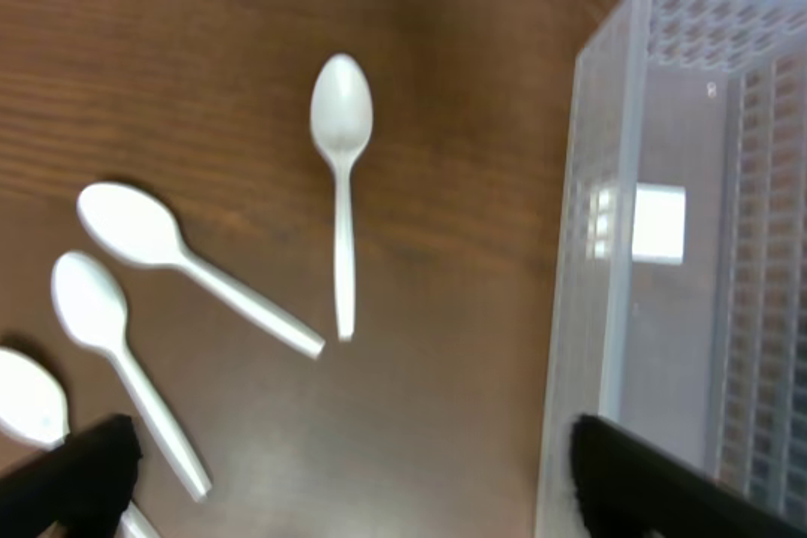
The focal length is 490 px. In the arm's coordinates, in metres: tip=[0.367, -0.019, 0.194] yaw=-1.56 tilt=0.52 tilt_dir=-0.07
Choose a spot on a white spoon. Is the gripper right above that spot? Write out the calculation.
White spoon: at (127, 218)
Spot straight below the gripper: (332, 345)
Offset right in the picture ≈ -0.123 m
Offset up in the picture ≈ 0.075 m
Picture right, in the arm's axes = (cos(yaw), sin(yaw)) = (cos(-1.56), sin(-1.56)) = (0.011, -1.000)
Picture up, in the arm's axes = (-sin(yaw), cos(yaw)) = (1.000, 0.011)
Move = offset right × picture right + offset up × picture up = -0.123 × (0.011, -1.000) + 0.075 × (1.000, 0.011) = (0.074, 0.124) m
Target = tip + move = (0.367, -0.019) + (0.074, 0.124) = (0.441, 0.105) m
Distance to move = √(0.074² + 0.124²) = 0.144 m
Lined up (within 0.02 m)? 0.144 ≥ 0.02, so no
